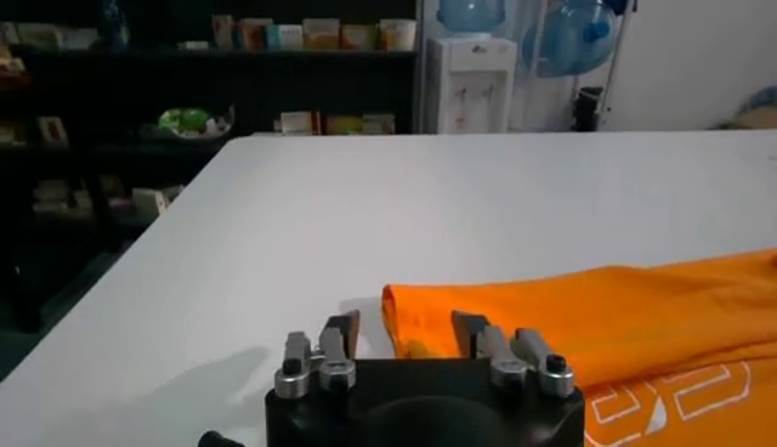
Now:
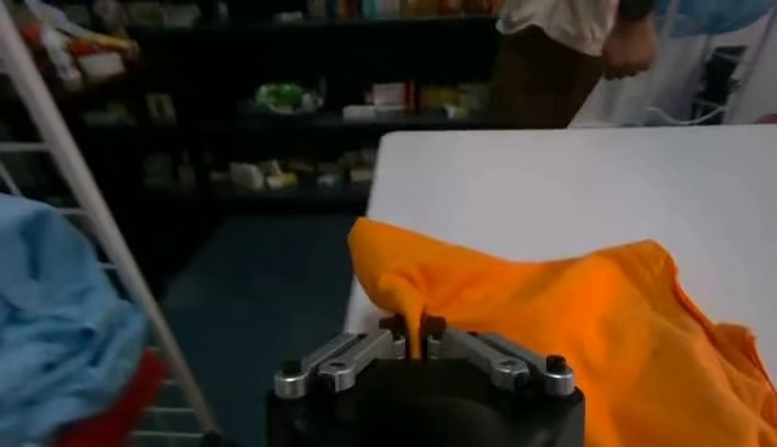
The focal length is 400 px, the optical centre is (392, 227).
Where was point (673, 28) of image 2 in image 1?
[538, 69]
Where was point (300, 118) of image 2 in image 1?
[205, 143]
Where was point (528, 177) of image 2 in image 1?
[341, 170]
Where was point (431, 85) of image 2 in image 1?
[336, 114]
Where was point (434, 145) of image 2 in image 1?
[273, 147]
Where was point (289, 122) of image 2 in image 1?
[193, 146]
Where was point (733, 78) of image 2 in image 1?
[596, 113]
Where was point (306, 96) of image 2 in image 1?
[210, 121]
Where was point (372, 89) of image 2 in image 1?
[280, 117]
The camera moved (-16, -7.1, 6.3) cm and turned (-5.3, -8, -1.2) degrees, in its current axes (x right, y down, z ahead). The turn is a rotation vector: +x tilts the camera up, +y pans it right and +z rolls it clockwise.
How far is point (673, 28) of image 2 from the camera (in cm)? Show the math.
Same point in image 1: (538, 69)
Lens distortion: small
Corrected for the turn = (538, 69) rotated by (5.3, 8, 1.2) degrees = (618, 16)
Parallax in x = 618 − 673 = -55 px
Pixels from centre = 618 − 392 = 226 px
Depth = (focal length × move right − pixels from centre × move ahead) / parallax = (400 × (-16) − 226 × 6.3) / (-55) = (-6400 − 1423.8) / (-55) = -7823.8 / (-55) = 142.3 cm
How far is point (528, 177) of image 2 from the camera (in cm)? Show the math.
Same point in image 1: (341, 170)
Lens distortion: small
Corrected for the turn = (341, 170) rotated by (5.3, 8, 1.2) degrees = (398, 132)
Parallax in x = 398 − 528 = -130 px
Pixels from centre = 398 − 392 = 6 px
Depth = (focal length × move right − pixels from centre × move ahead) / parallax = (400 × (-16) − 6 × 6.3) / (-130) = (-6400 − 37.8) / (-130) = -6437.8 / (-130) = 49.5 cm
